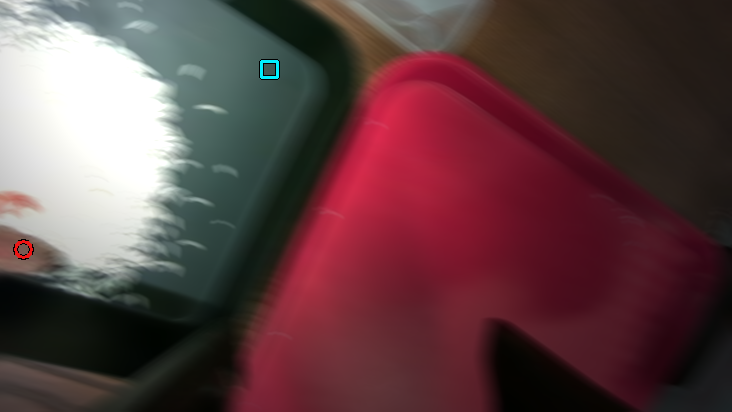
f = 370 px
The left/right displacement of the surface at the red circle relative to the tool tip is 15.3cm left.
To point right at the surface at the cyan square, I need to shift 5.0cm left and 5.2cm up.
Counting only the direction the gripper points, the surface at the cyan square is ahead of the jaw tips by 13.4cm.
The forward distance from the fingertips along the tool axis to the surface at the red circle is 6.9cm.
